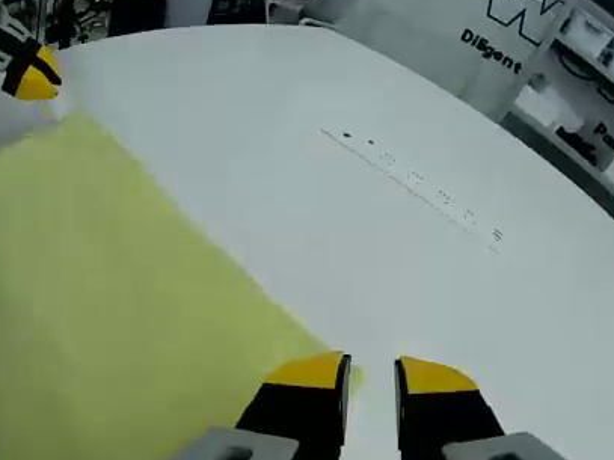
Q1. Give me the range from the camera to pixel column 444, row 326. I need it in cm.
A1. ~22.2 cm.

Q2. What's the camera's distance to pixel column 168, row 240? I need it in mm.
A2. ~207 mm.

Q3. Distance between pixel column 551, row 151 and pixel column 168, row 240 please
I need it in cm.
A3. ~240.4 cm.

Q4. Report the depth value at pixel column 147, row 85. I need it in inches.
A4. ~13.5 in.

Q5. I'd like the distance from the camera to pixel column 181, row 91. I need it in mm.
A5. ~353 mm.

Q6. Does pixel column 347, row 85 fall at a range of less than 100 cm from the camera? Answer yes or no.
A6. Yes.

